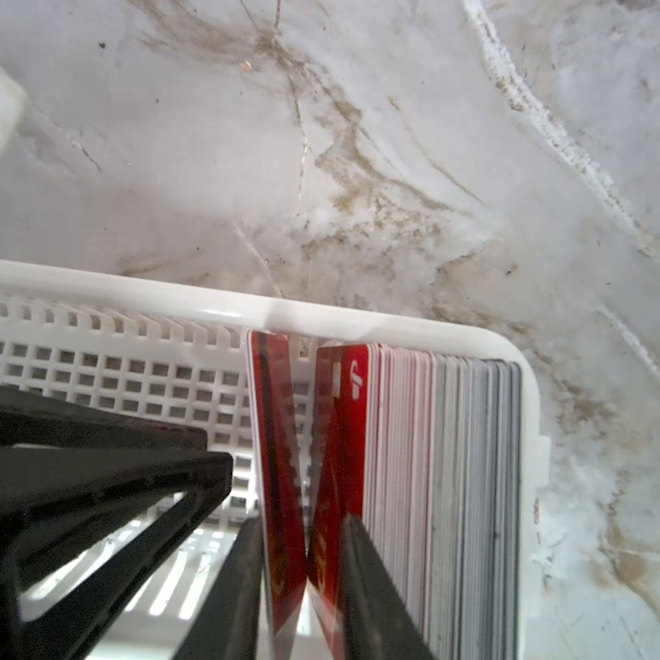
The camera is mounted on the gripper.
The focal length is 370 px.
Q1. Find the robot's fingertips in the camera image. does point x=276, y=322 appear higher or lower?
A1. higher

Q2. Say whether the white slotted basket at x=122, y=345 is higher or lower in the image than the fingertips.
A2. higher

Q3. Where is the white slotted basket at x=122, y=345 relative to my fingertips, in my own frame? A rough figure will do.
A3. left 0.08m, then up 0.01m, then forward 0.07m

